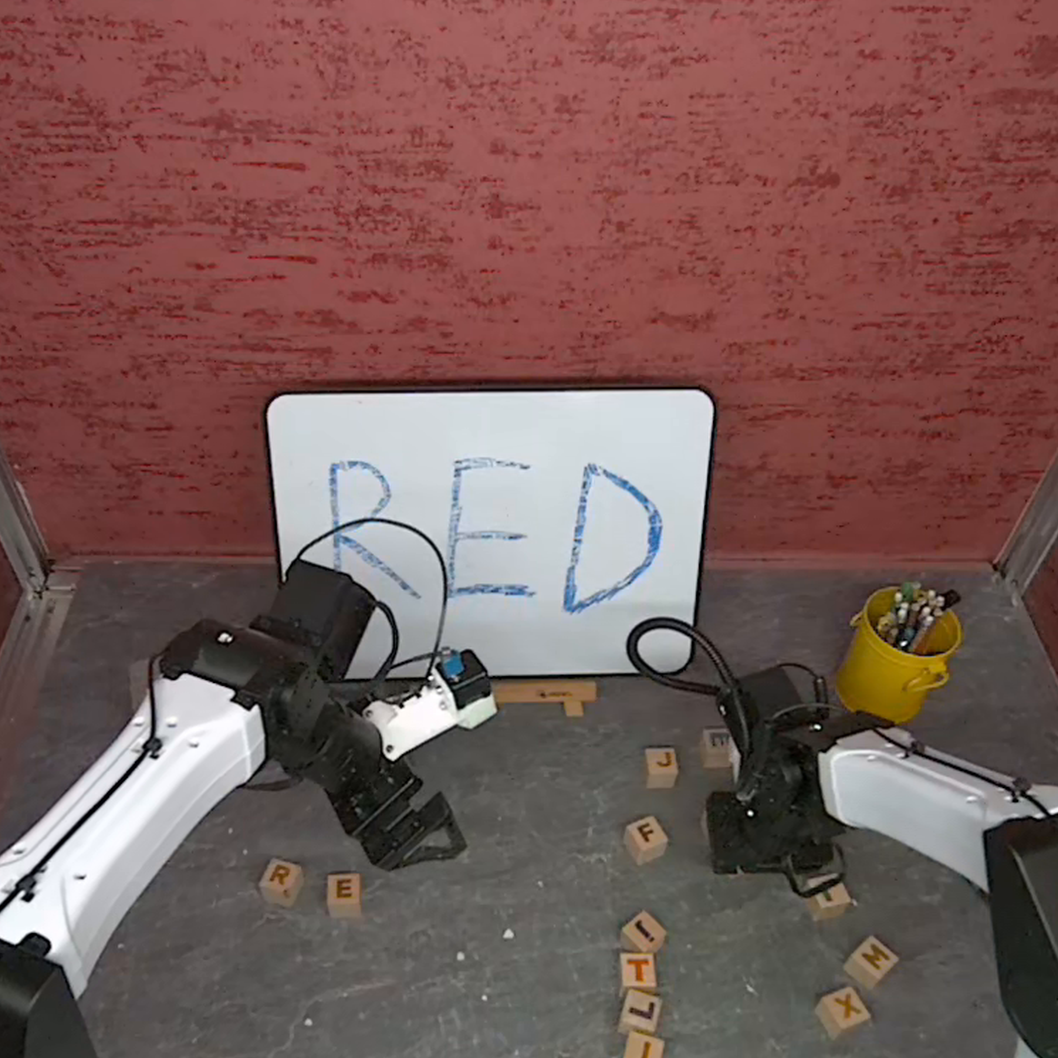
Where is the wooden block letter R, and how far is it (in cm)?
(280, 882), 94.1 cm
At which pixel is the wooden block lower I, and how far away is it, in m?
(645, 1051), 0.844 m
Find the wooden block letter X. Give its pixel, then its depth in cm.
(838, 1013), 87.0 cm
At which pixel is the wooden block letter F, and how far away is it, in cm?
(648, 841), 96.7 cm
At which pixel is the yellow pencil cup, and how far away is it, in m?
(902, 642), 0.996 m
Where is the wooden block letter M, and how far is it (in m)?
(872, 959), 0.898 m
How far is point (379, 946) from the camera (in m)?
0.933
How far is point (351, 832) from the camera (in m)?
0.718
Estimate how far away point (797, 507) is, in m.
1.203
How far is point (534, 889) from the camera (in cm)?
96.7
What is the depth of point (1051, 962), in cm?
50.5
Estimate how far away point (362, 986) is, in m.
0.908
